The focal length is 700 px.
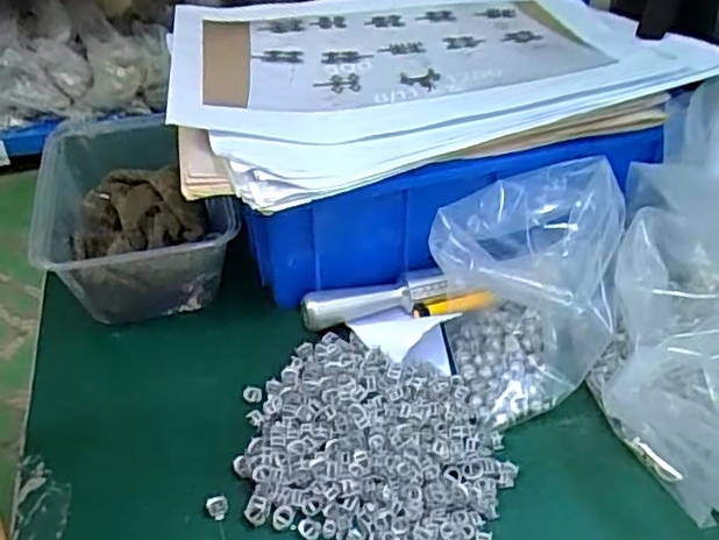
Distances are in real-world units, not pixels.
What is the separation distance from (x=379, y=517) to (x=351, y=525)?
0.52 inches

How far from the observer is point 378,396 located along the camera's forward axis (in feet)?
1.14

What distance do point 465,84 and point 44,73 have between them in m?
2.47

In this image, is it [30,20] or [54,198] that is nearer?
[54,198]

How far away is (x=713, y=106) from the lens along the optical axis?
0.41 meters

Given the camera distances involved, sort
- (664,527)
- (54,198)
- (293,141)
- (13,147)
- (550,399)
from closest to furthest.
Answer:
(664,527), (550,399), (293,141), (54,198), (13,147)

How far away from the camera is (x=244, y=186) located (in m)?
0.36

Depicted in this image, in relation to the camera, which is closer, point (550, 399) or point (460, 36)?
point (550, 399)

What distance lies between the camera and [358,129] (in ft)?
1.31

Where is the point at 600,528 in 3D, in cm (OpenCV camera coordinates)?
(10.7, 11.5, 31.1)

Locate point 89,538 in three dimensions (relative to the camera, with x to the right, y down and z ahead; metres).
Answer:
(-0.121, 0.120, 0.313)

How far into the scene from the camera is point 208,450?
0.34 m

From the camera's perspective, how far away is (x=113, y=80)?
247.5 cm

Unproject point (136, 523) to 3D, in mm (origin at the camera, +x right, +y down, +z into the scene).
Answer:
(-101, 115, 318)

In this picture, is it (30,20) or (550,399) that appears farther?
(30,20)

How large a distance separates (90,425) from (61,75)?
96.97 inches

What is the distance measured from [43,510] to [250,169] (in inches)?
7.31

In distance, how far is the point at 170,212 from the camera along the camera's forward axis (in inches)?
17.32

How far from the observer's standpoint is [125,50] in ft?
8.94

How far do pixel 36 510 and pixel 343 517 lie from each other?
0.14m

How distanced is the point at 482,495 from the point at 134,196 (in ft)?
0.92

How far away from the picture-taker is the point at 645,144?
1.334 feet

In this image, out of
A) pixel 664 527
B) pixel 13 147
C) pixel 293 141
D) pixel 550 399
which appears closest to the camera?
pixel 664 527
